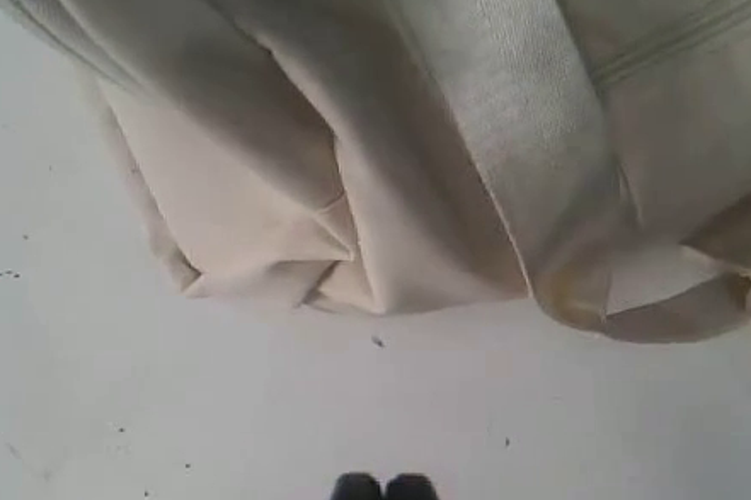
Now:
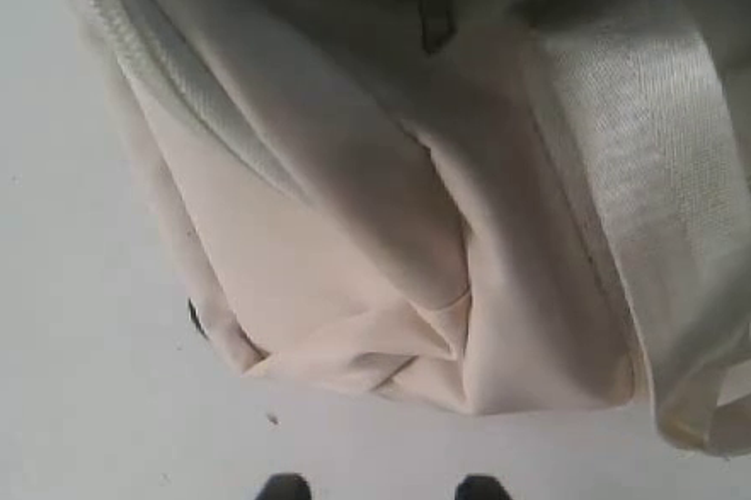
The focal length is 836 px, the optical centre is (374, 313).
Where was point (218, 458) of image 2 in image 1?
[326, 376]
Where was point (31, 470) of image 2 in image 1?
[158, 386]
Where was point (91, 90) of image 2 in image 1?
hidden
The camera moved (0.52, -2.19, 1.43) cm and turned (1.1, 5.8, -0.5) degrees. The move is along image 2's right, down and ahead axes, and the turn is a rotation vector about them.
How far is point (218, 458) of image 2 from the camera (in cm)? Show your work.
Match in image 1: (326, 376)
Lens distortion: small
Corrected for the turn = (326, 376) rotated by (-1.1, -5.8, 0.5) degrees = (240, 392)
Shift in y = 392 - 458 = -66 px
Pixels from centre = 392 - 313 = 79 px
Depth = (focal length * move down - pixels from centre * move ahead) / shift = (836 * (-2.19) - 79 * 1.43) / (-66) = (-1830.84 - 112.97) / (-66) = -1943.81 / (-66) = 29.5 cm
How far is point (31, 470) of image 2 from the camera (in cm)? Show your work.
Match in image 1: (158, 386)
Lens distortion: small
Corrected for the turn = (158, 386) rotated by (-1.1, -5.8, 0.5) degrees = (64, 403)
Shift in y = 403 - 470 = -67 px
Pixels from centre = 403 - 313 = 90 px
Depth = (focal length * move down - pixels from centre * move ahead) / shift = (836 * (-2.19) - 90 * 1.43) / (-67) = (-1830.84 - 128.7) / (-67) = -1959.54 / (-67) = 29.2 cm
